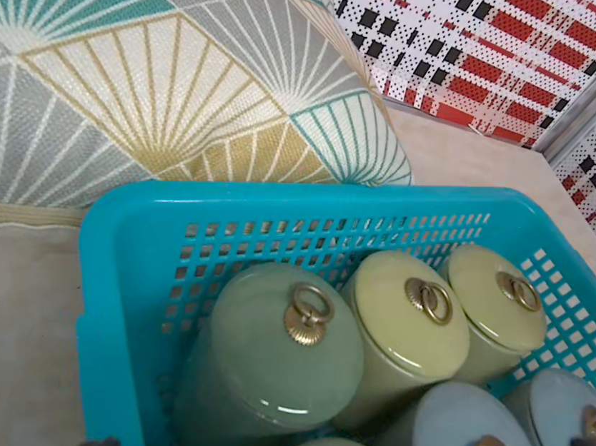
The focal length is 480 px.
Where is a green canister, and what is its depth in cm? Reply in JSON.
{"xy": [274, 366], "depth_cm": 21.1}
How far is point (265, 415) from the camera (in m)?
0.20
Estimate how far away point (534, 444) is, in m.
0.27
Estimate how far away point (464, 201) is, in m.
0.35
